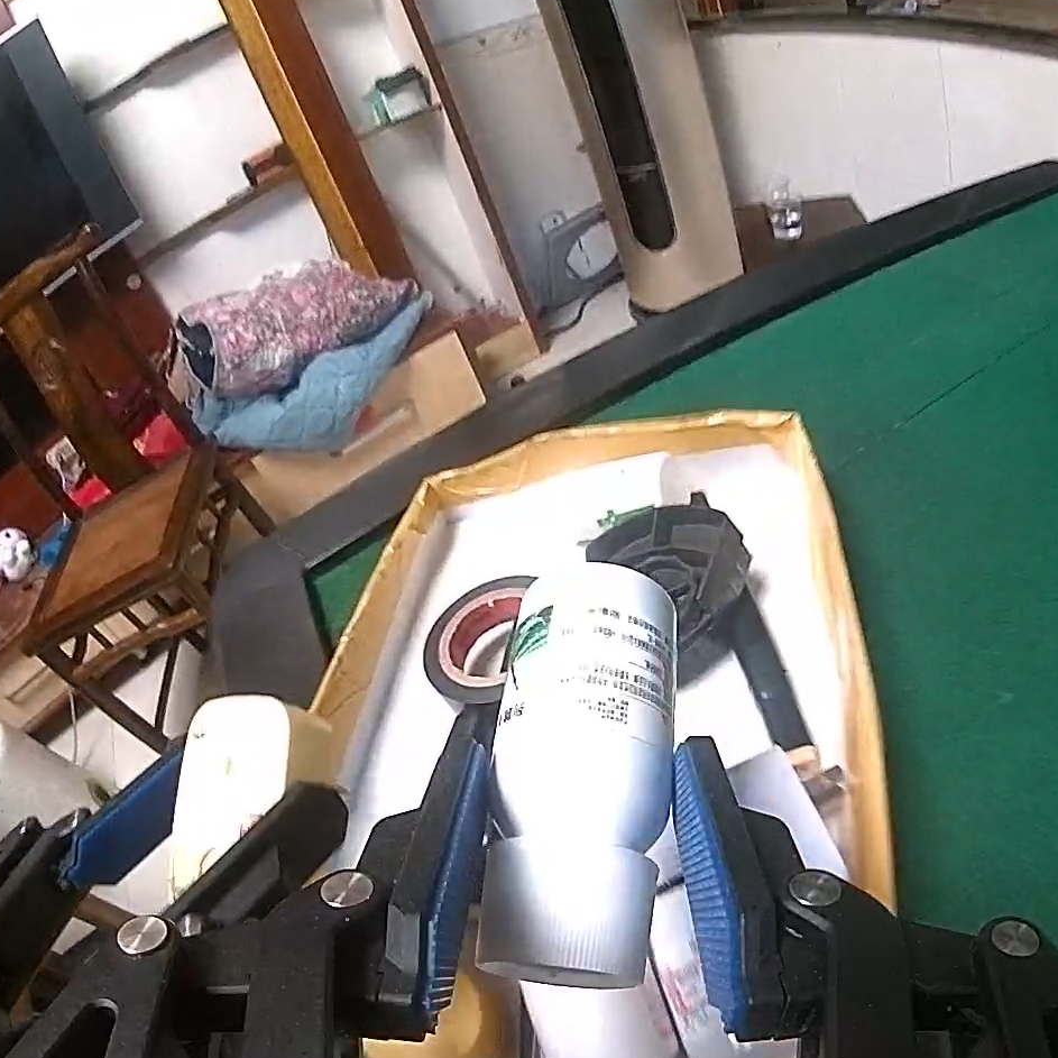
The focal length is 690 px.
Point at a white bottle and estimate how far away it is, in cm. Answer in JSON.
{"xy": [580, 760], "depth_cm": 10.7}
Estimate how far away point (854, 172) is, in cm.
123.7
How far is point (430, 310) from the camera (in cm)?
154.0
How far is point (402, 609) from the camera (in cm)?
26.2
